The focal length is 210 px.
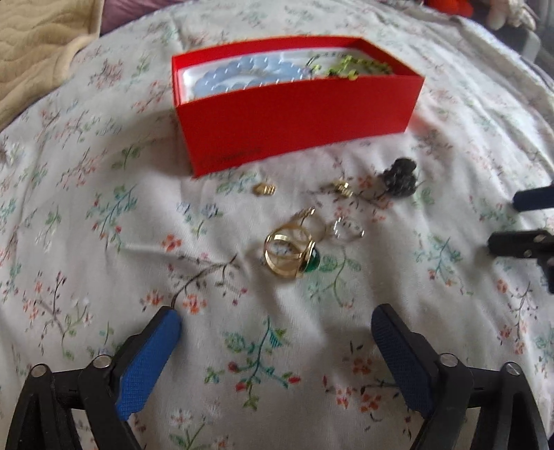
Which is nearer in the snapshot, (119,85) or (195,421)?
(195,421)

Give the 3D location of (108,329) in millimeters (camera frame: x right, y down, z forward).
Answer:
(-92, 53, 108)

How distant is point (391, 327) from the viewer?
90 millimetres

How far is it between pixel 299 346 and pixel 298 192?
0.299 feet

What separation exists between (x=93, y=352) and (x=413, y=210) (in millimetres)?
215

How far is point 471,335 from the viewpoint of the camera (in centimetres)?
10.5

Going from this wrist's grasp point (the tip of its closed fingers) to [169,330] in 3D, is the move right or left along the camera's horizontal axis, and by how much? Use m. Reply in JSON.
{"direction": "left", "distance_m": 0.046}

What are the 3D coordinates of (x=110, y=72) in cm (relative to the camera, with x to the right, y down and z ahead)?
(-23.2, -22.2, 24.1)

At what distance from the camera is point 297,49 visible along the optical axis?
0.600ft

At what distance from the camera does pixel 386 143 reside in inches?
7.11

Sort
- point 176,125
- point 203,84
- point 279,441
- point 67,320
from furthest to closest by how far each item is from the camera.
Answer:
point 176,125
point 203,84
point 67,320
point 279,441

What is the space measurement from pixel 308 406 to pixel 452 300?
99mm

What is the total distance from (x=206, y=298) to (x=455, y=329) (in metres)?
0.136

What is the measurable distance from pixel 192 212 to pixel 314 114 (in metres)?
0.099

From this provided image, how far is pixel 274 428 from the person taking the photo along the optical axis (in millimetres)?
86

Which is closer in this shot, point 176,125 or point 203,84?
point 203,84

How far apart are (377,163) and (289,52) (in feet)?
0.412

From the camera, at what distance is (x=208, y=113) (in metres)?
0.126

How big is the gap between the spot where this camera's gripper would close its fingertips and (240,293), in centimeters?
2.0

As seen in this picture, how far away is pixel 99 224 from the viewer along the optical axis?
5.44 inches

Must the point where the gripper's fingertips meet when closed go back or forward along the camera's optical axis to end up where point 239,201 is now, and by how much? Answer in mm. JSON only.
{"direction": "forward", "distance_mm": 22}

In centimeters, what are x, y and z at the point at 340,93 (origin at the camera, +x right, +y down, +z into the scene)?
(4.0, -8.9, 14.0)

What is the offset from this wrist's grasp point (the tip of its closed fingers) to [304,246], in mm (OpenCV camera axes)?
(16, -27, 10)

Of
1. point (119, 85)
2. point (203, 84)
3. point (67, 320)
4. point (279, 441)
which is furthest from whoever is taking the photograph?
point (119, 85)

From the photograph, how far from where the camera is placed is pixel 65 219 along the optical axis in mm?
143

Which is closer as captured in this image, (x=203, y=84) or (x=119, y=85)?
(x=203, y=84)

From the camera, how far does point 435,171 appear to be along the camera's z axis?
16.7cm
